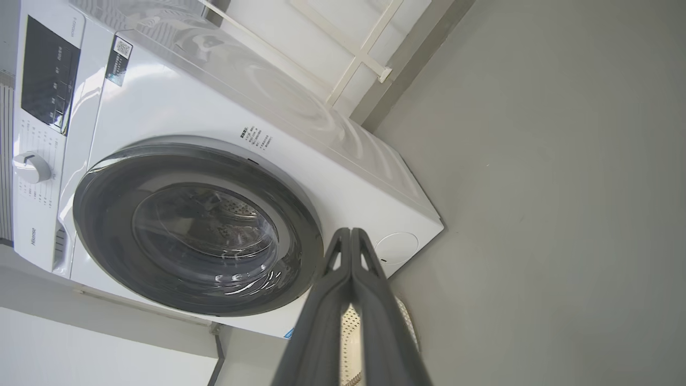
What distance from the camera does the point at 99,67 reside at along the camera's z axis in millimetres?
352

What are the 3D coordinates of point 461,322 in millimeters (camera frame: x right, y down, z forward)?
(217, 238, 477)

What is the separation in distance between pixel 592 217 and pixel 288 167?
474mm

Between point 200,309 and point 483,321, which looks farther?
point 200,309

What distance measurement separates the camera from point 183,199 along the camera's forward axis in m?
0.490

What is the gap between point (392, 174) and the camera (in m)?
0.615

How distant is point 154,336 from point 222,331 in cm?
43.7

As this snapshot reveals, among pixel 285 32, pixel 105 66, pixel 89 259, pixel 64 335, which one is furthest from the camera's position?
pixel 64 335

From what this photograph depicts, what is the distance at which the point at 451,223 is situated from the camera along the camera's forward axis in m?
0.599

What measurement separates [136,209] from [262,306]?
34.2 cm

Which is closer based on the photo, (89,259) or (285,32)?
(89,259)

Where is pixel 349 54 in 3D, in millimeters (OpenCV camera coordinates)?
(27, -578, 1096)

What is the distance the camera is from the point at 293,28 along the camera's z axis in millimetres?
1025

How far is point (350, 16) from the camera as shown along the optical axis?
1.056 meters

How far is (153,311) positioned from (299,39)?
1.741 m

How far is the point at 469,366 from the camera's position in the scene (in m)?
0.428

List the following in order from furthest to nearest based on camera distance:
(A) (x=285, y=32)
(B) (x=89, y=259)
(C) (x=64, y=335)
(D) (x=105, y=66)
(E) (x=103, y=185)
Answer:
(C) (x=64, y=335), (A) (x=285, y=32), (B) (x=89, y=259), (E) (x=103, y=185), (D) (x=105, y=66)

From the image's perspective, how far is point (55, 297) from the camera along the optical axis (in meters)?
1.325

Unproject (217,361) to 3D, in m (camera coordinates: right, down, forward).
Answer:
(-0.721, 0.977, 1.490)

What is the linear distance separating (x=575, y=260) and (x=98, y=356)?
201.1cm

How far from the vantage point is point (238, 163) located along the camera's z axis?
403mm

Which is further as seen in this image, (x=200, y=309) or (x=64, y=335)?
(x=64, y=335)

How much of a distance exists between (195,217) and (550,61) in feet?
2.729
